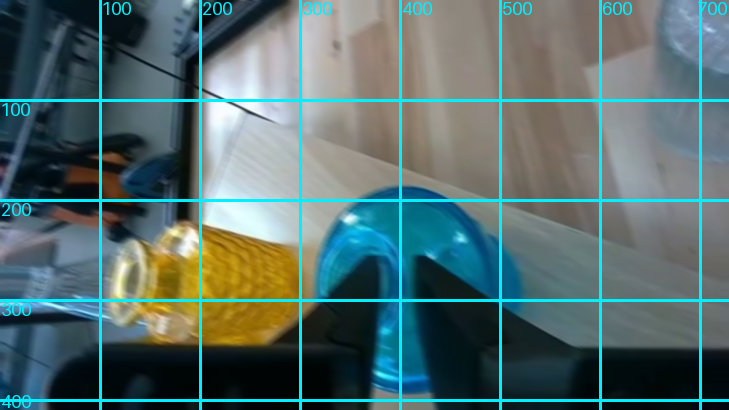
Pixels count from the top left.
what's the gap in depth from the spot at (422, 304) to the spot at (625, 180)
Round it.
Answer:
10 centimeters
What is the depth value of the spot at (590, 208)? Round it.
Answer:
20 centimeters
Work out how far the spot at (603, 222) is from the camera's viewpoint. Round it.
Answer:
20 centimeters
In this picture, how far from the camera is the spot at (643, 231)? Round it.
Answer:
19 centimeters
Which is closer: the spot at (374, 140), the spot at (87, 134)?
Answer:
the spot at (374, 140)
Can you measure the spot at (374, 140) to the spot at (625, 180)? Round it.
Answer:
17 centimeters
